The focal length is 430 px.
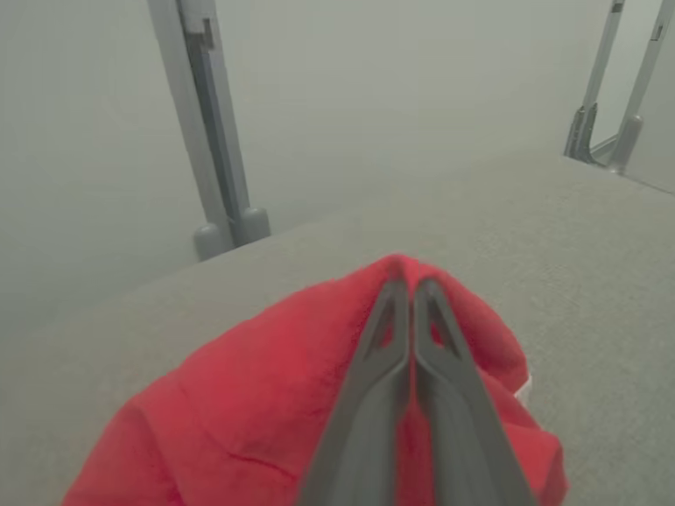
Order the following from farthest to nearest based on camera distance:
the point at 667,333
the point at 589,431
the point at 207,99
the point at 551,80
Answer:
the point at 551,80 → the point at 207,99 → the point at 667,333 → the point at 589,431

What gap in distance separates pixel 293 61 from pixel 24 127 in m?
0.317

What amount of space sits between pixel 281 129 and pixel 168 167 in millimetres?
163

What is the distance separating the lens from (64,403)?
0.950 feet

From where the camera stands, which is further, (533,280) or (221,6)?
(221,6)

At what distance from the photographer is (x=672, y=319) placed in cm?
30.6

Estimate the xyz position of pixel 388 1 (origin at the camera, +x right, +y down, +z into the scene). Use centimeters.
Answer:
(7.5, -37.7, 64.3)

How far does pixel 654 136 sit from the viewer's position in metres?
0.951

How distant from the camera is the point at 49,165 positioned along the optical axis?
523mm

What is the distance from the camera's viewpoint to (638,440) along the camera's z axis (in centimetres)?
22.3

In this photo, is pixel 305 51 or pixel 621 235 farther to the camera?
pixel 305 51

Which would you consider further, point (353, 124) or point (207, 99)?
point (353, 124)

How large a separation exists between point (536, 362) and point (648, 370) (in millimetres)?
81

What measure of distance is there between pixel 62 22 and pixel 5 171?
6.42 inches

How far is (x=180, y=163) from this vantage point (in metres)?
0.602

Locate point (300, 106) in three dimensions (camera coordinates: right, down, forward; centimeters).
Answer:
(-5.2, -21.5, 65.5)

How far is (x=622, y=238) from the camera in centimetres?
40.3

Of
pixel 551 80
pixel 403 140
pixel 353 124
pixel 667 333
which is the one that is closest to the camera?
pixel 667 333

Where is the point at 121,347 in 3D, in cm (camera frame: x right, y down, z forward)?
(-14.9, 6.6, 32.9)

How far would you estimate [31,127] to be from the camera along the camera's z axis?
1.635 feet

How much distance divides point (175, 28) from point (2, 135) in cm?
20.9

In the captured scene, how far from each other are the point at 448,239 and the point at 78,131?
0.421m

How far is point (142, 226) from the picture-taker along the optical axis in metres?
0.610
